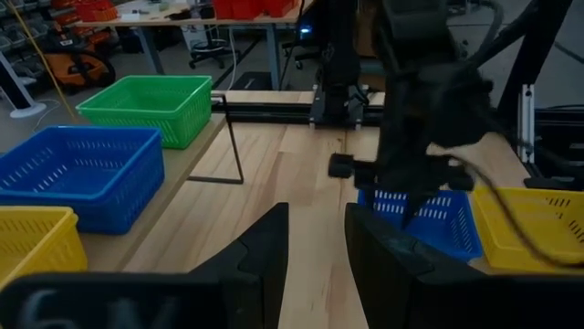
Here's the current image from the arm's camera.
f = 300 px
need to line the fingers up with the green basket located at <162, 101>, which way, left or right?
left
Is the blue basket located at <86, 168> leftward or rightward of the gripper?
left
Tell me how much farther the gripper must advance to line up with the yellow basket located at <41, 248>. Give it in cm. Digits only.
6.8
